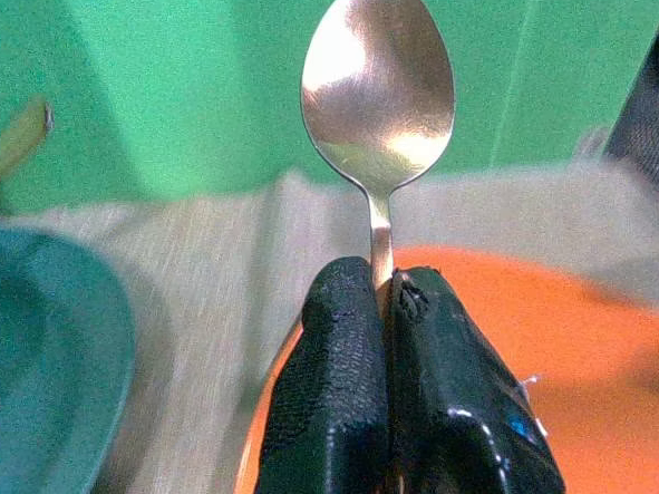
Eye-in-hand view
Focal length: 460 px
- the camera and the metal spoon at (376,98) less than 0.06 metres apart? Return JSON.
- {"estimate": false}
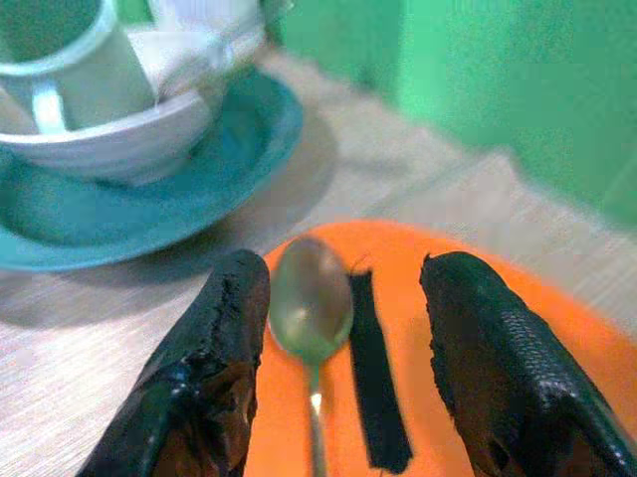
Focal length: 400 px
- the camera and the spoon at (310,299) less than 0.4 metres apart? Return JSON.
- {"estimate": true}
